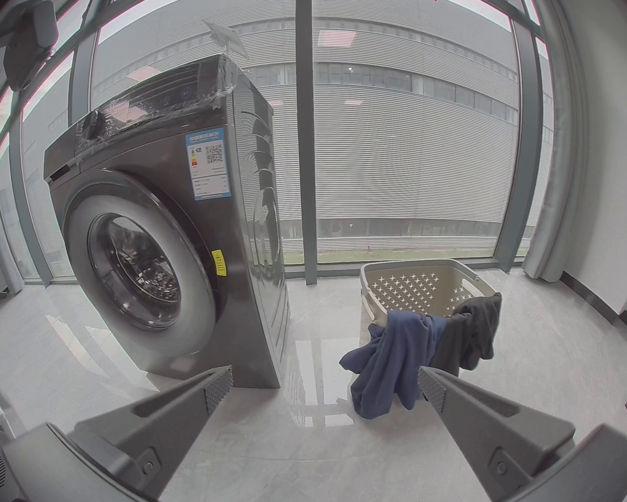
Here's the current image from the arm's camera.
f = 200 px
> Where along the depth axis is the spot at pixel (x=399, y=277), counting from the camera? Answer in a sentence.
It's about 64.3 cm away.
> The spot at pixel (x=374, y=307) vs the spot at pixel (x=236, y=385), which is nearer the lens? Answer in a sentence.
That would be the spot at pixel (x=374, y=307).
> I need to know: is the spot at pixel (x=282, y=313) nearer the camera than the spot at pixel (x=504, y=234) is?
Yep.
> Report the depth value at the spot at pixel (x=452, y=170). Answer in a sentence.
It's about 105.4 cm away.
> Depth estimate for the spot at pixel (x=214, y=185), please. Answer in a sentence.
That's 30.9 cm.
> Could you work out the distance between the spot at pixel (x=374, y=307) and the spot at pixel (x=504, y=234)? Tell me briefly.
About 151.5 cm.
